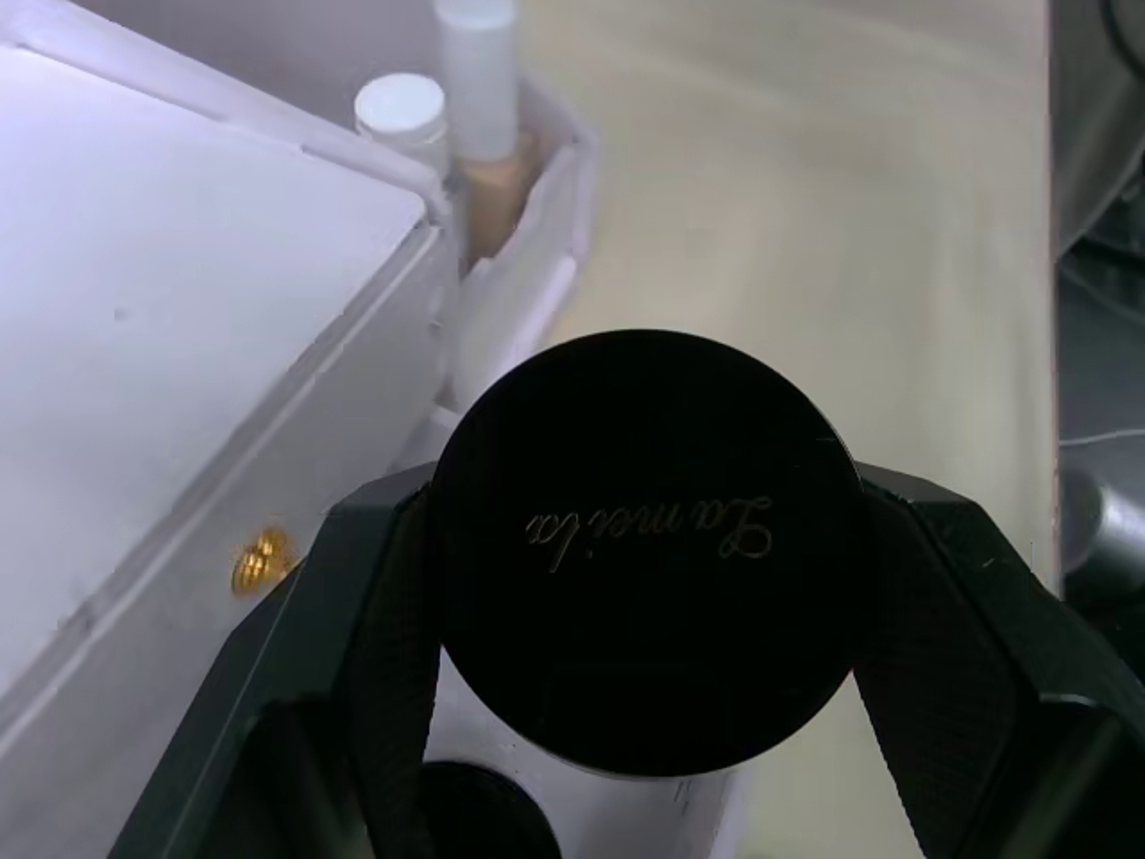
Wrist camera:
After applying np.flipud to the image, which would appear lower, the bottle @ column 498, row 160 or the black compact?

the bottle

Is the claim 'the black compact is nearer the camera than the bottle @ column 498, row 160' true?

yes

